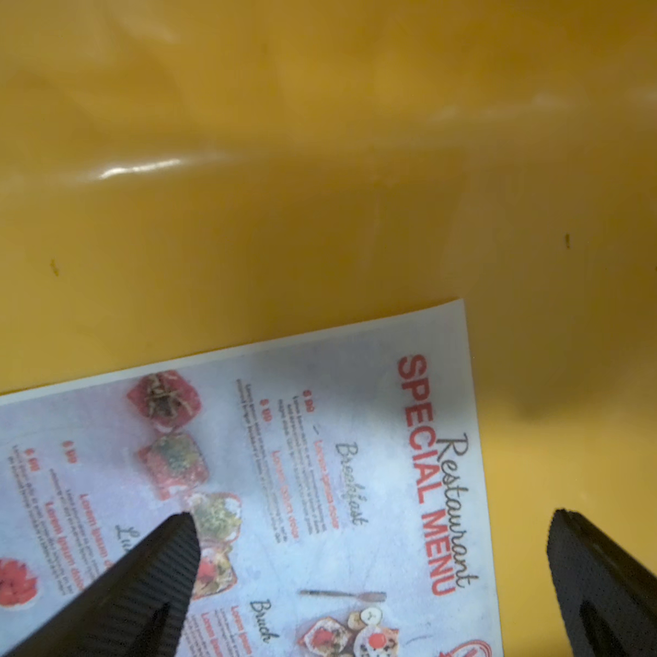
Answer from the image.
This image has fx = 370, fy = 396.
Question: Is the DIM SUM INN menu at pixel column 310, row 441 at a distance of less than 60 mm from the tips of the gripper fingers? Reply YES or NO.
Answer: YES.

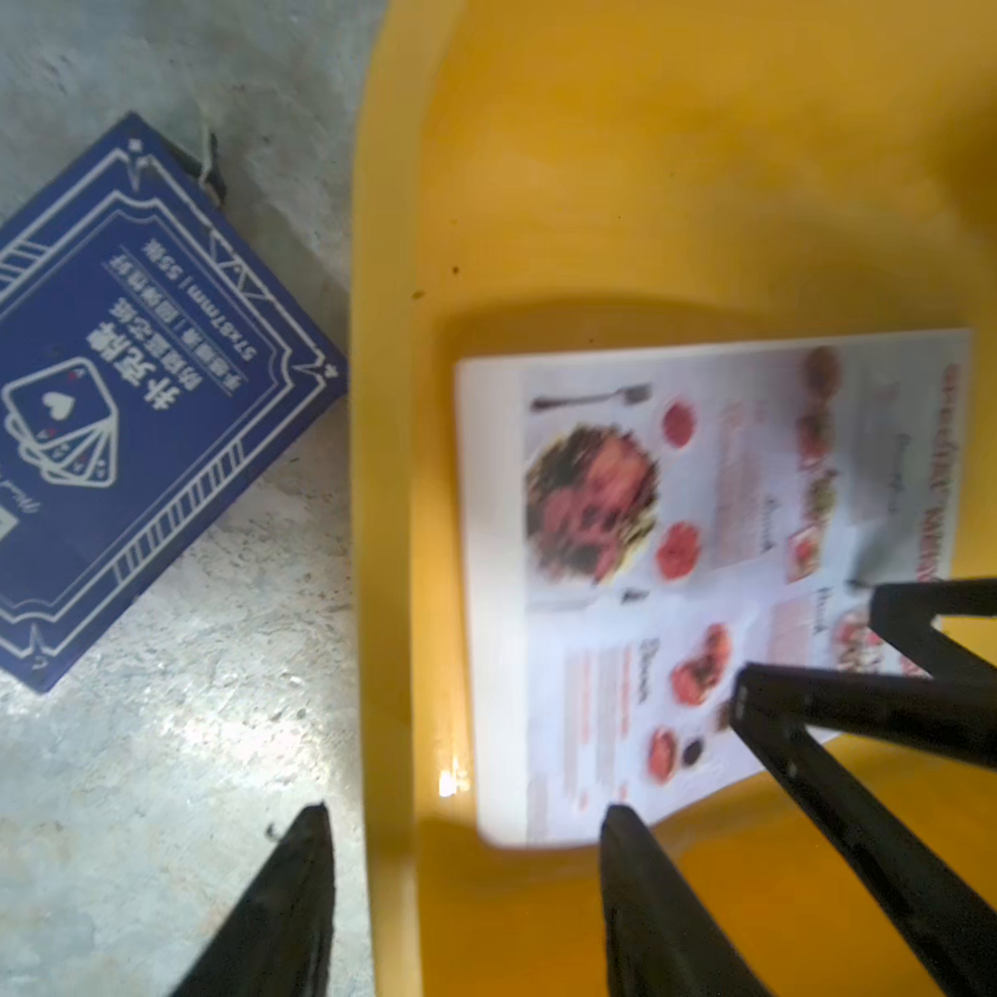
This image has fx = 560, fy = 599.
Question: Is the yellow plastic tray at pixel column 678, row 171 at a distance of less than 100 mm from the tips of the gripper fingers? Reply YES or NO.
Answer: NO.

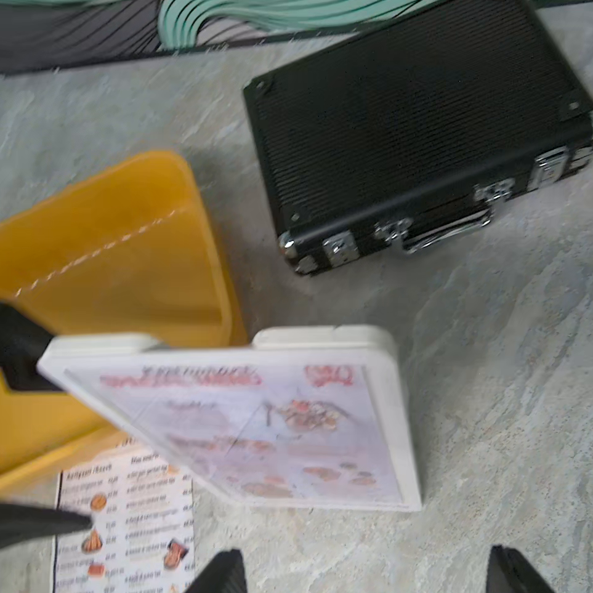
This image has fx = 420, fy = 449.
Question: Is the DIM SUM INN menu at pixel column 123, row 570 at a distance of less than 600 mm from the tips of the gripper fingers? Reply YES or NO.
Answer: YES.

